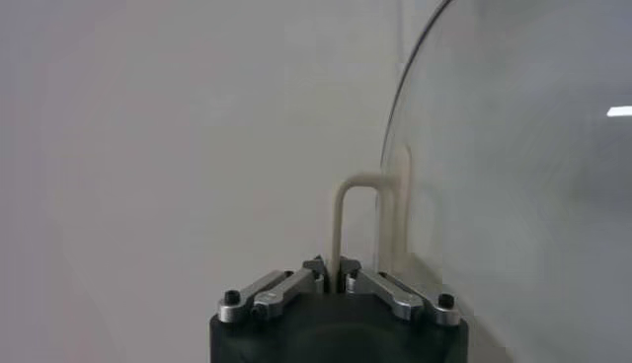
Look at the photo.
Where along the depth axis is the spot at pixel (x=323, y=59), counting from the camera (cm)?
Approximately 59 cm.
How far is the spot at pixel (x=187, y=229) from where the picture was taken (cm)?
It's roughly 64 cm from the lens.
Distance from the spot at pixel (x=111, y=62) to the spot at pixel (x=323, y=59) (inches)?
Somewhere around 15 in.
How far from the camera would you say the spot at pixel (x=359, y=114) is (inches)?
It's roughly 24 in from the lens.
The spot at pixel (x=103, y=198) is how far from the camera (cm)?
It's roughly 63 cm from the lens.
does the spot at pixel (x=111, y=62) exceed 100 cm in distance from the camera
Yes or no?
No.
